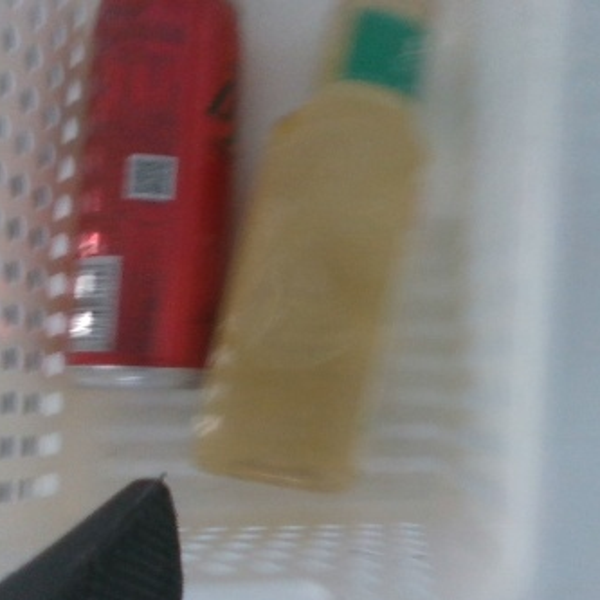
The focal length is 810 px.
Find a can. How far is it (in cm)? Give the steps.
Position in the image: (148, 276)
Edges: (81, 188), (229, 197)
Size in the image = sqrt((229 - 81)^2 + (197 - 188)^2) = 148 px
Physical size ≈ 5.0 cm
Depth = focal length * physical size / size in the image = 810 * 5.0 / 148 = 27.4 cm
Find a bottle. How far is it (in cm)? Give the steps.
Position in the image: (292, 370)
Edges: (246, 220), (400, 256)
Size in the image = sqrt((400 - 246)^2 + (256 - 220)^2) = 158 px
Physical size ≈ 5.4 cm
Depth = focal length * physical size / size in the image = 810 * 5.4 / 158 = 27.7 cm
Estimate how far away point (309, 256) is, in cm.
27.3
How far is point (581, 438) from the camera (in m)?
0.344
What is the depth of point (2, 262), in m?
0.271
